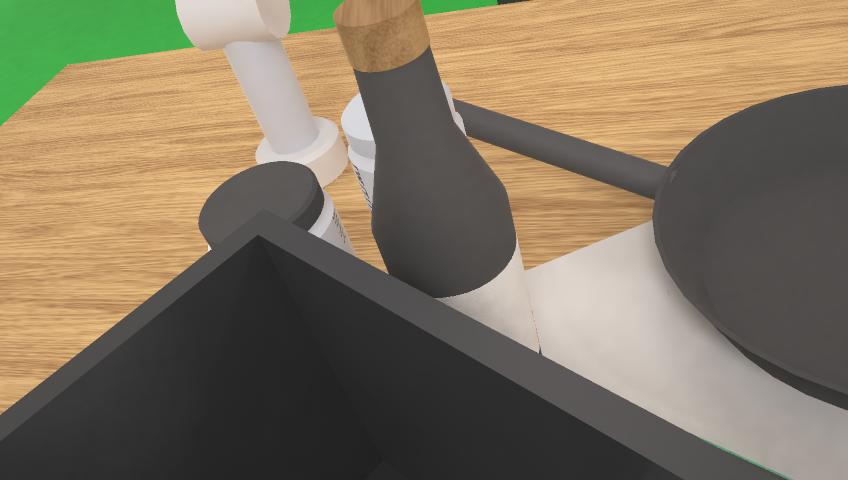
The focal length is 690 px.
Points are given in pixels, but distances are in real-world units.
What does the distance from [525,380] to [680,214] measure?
0.266 meters

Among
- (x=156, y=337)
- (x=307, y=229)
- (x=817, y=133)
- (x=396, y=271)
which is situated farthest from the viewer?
(x=817, y=133)

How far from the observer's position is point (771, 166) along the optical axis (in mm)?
444

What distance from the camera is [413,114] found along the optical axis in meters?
0.244

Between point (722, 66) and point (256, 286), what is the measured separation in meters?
0.452

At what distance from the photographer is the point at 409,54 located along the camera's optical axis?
0.231 metres

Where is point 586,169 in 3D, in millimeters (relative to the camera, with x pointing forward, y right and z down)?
(435, 103, -45)

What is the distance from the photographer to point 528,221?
0.479m

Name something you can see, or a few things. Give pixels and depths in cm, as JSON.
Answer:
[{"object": "bottle", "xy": [432, 176], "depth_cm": 25.8}]

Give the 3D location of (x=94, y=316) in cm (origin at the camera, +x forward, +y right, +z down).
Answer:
(52.2, -25.1, 5.8)

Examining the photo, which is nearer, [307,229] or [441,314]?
[441,314]

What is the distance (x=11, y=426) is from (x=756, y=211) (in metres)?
0.406

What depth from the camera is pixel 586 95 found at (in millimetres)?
574

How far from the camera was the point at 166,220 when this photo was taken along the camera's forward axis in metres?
0.594

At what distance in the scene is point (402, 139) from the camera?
250mm

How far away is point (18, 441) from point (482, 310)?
17.5 centimetres

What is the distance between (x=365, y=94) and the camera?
9.62 inches

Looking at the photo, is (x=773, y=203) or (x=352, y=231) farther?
(x=352, y=231)
